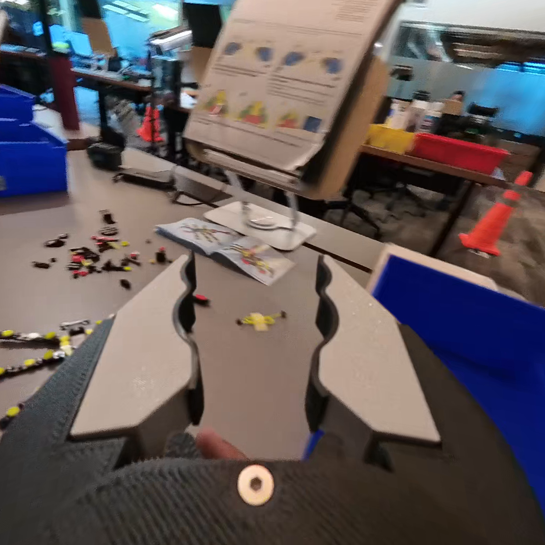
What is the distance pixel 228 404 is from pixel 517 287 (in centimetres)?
277.5

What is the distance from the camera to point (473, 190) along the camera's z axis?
5.770ft

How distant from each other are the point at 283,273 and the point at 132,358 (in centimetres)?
45.2

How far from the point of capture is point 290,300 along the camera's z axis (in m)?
0.463

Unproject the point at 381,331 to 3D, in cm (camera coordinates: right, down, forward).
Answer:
(3.2, 1.8, 8.9)

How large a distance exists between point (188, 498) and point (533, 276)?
3.293m

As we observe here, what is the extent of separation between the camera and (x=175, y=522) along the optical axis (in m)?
0.044

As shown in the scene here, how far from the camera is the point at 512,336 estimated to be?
391 millimetres

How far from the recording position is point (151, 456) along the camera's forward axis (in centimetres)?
6.4

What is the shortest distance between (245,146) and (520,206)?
225.12 inches

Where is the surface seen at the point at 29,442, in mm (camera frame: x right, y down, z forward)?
(-49, 34, 56)

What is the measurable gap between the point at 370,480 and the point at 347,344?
0.121ft

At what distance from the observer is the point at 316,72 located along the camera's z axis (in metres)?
0.509

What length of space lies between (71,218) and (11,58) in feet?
15.040

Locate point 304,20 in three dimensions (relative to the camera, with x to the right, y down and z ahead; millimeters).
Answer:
(54, -436, 529)

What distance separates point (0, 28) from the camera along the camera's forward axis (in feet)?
3.142

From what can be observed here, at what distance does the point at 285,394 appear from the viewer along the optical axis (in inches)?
12.45

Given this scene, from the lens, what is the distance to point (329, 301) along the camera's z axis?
0.103m
